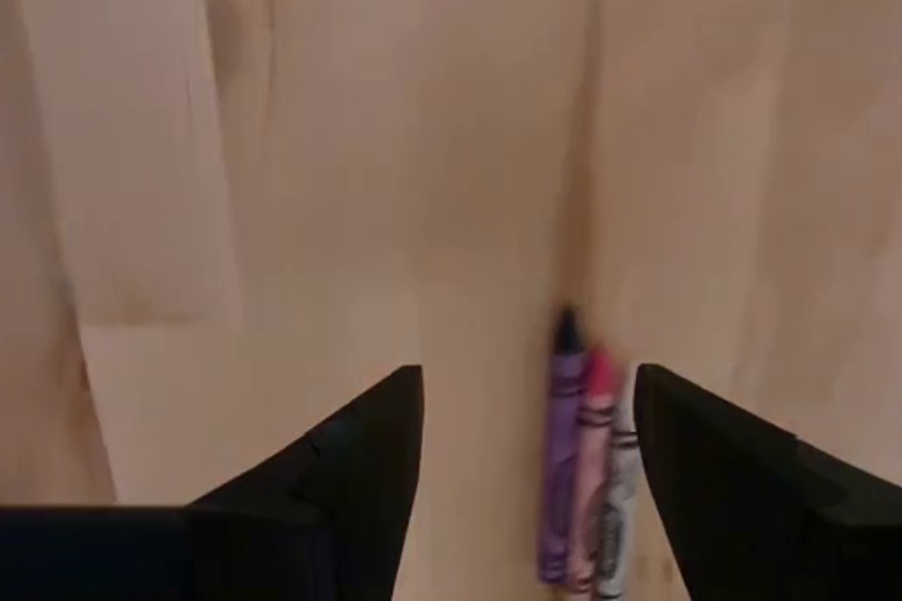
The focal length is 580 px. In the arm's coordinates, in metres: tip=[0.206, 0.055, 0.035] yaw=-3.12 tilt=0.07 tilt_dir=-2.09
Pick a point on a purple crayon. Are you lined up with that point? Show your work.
Purple crayon: at (568, 370)
Going straight down, the gripper lands at: (513, 305)
Error right in the picture: about 0.016 m
Error up in the picture: about -0.019 m
Picture right, in the arm's axes = (cos(yaw), sin(yaw)) = (cos(-3.12), sin(-3.12)) = (-1.000, -0.022)
Picture up, in the arm's axes = (-sin(yaw), cos(yaw)) = (0.022, -1.000)
Move = error right * picture right + error up * picture up = 0.016 * (-1.000, -0.022) + (-0.019) * (0.022, -1.000) = (-0.016, 0.019) m
Goal = tip + move = (0.206, 0.055) + (-0.016, 0.019) = (0.190, 0.074) m
Distance to move = sqrt((-0.016)^2 + 0.019^2) = 0.025 m
Lined up (within 0.02 m)? 0.025 >= 0.02, so no
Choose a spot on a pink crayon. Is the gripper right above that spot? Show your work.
Pink crayon: at (594, 416)
Going straight down, the gripper lands at: (513, 305)
Error right in the picture: about 0.023 m
Error up in the picture: about -0.034 m
Picture right, in the arm's axes = (cos(yaw), sin(yaw)) = (cos(-3.12), sin(-3.12)) = (-1.000, -0.022)
Picture up, in the arm's axes = (-sin(yaw), cos(yaw)) = (0.022, -1.000)
Move = error right * picture right + error up * picture up = 0.023 * (-1.000, -0.022) + (-0.034) * (0.022, -1.000) = (-0.024, 0.033) m
Goal = tip + move = (0.206, 0.055) + (-0.024, 0.033) = (0.182, 0.088) m
Distance to move = sqrt((-0.024)^2 + 0.033^2) = 0.041 m
Lined up (within 0.02 m)? 0.041 >= 0.02, so no
